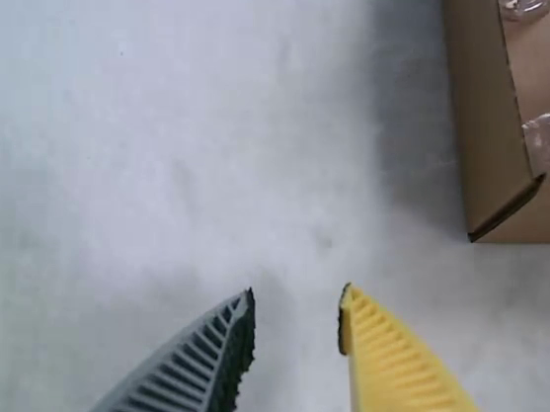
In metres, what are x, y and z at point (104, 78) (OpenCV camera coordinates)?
(-0.064, -0.048, 0.170)

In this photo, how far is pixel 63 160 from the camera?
16.1 cm

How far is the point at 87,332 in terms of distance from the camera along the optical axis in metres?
0.152

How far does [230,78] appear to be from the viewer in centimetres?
16.8

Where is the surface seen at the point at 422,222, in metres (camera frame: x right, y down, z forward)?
(0.052, 0.006, 0.159)

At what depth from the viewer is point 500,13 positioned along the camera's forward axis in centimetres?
13.1

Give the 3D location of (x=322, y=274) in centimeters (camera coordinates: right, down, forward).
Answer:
(1.6, 2.3, 15.0)

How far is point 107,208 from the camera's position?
0.511 feet

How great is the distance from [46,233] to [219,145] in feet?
0.217

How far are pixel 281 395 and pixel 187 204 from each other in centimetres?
7.3

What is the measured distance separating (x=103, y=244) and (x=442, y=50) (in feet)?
0.465

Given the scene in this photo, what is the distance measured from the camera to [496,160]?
0.441 feet

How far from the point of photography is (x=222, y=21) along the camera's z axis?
176mm

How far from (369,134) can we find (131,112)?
0.087m

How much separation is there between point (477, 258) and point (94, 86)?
0.496 feet

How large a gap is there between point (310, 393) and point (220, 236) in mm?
60

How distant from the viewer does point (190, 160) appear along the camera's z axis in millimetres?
160

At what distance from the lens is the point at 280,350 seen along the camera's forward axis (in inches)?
5.95
